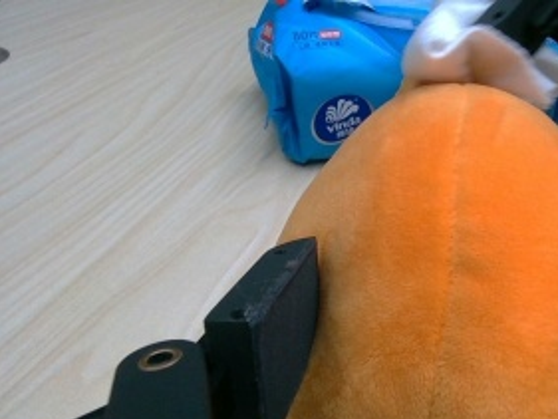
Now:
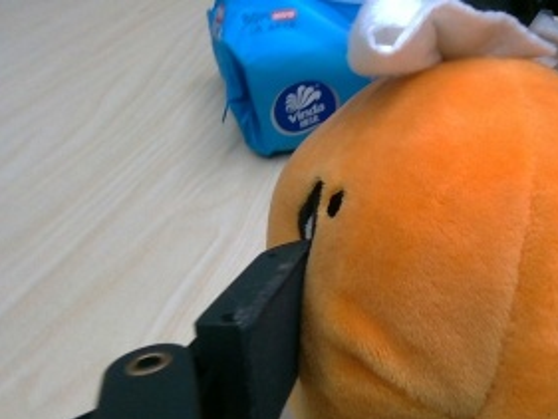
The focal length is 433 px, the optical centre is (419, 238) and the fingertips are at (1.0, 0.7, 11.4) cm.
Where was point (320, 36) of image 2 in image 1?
[362, 55]
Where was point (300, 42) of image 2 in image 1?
[344, 60]
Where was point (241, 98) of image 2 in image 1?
[284, 107]
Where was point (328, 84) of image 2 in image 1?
[366, 99]
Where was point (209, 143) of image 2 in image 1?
[246, 150]
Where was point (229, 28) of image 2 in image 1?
[279, 44]
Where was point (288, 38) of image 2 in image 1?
[334, 55]
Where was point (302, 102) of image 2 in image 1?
[341, 114]
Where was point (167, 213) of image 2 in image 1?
[208, 211]
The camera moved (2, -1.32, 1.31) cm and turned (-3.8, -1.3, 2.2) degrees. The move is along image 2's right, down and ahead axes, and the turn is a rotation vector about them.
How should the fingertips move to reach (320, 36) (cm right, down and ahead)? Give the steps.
Match in image 1: (362, 55)
Lens distortion: small
Corrected for the turn = (362, 55) rotated by (3.8, 1.3, -2.2) degrees = (363, 23)
Parallax in x = 363 − 320 = 43 px
Pixels from centre = 363 − 419 = -56 px
Depth = (focal length × move right − pixels from centre × move ahead) ÷ parallax = (433 × 2 − (-56) × 1.31) ÷ 43 = (866 − (-73.36)) ÷ 43 = 939.36 ÷ 43 = 21.8 cm
Right of the camera = (x − centre x) × depth ÷ focal length = (320 − 419) × 21.8 ÷ 433 = -5.0 cm
Down from the camera = (y − centre y) × depth ÷ focal length = (36 − 238) × 21.8 ÷ 433 = -10.2 cm
Offset = (right, down, depth) − fingertips = (-5.0, -10.2, 21.8) − (1.0, 0.7, 11.4) = (-6.0, -10.9, 10.4) cm
If I closed now, would that point be between the fingertips? no
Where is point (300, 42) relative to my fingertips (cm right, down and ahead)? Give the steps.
Match in image 1: (344, 60)
Lens distortion: small
Corrected for the turn = (344, 60) rotated by (3.8, 1.3, -2.2) degrees = (344, 29)
Parallax in x = 344 − 300 = 44 px
Pixels from centre = 344 − 419 = -75 px
Depth = (focal length × move right − pixels from centre × move ahead) ÷ parallax = (433 × 2 − (-75) × 1.31) ÷ 44 = (866 − (-98.25)) ÷ 44 = 964.25 ÷ 44 = 21.9 cm
Right of the camera = (x − centre x) × depth ÷ focal length = (300 − 419) × 21.9 ÷ 433 = -6.0 cm
Down from the camera = (y − centre y) × depth ÷ focal length = (42 − 238) × 21.9 ÷ 433 = -9.9 cm
Offset = (right, down, depth) − fingertips = (-6.0, -9.9, 21.9) − (1.0, 0.7, 11.4) = (-7.0, -10.6, 10.5) cm
If I closed now, would that point be between the fingertips? no
